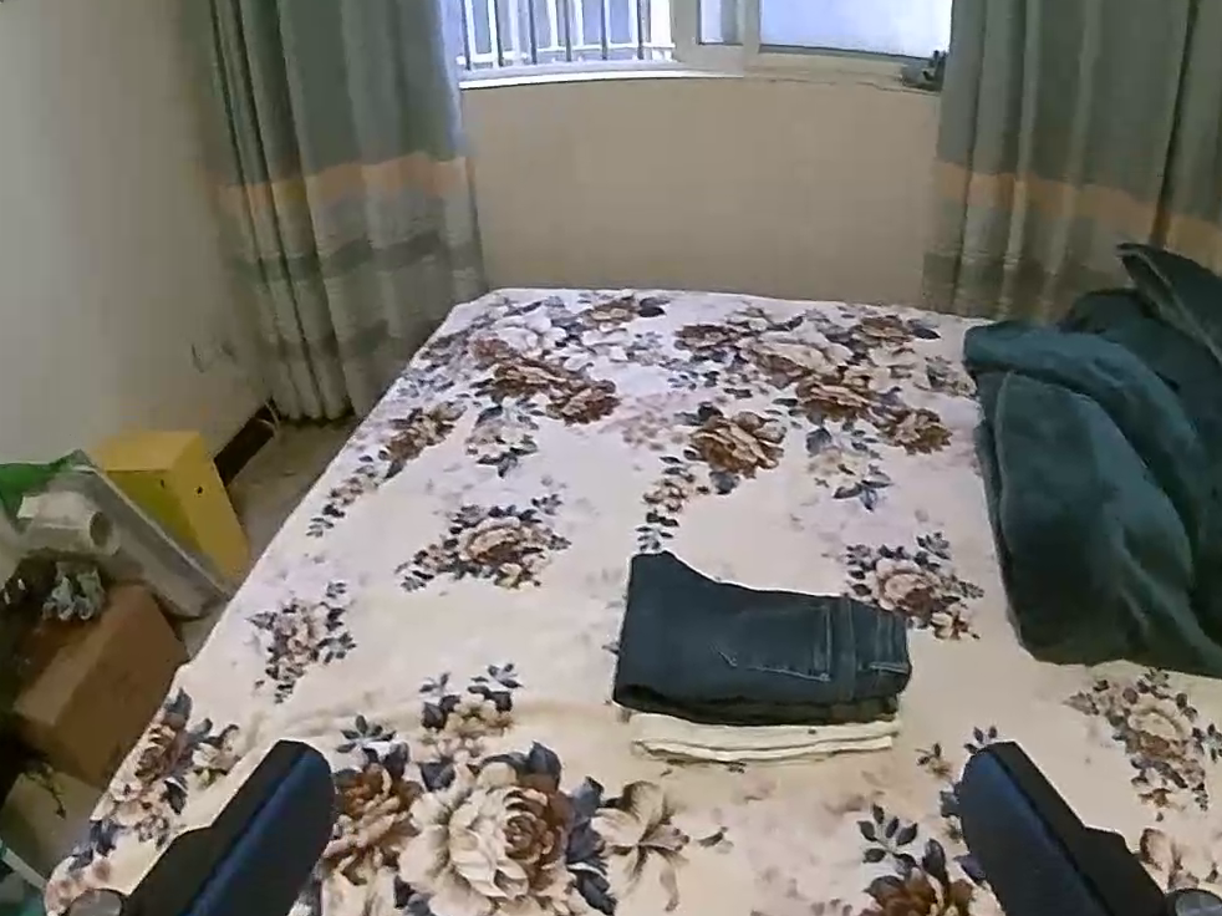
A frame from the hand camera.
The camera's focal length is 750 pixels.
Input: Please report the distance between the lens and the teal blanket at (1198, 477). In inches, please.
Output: 31.7 in
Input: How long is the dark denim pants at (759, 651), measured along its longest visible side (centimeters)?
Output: 29.8 cm
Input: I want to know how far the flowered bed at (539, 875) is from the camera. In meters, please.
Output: 0.641 m
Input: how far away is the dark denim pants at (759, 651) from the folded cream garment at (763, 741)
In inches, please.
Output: 3.7 in
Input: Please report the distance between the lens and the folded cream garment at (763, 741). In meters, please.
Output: 0.735 m
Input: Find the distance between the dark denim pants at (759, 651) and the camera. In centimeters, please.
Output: 76.9 cm
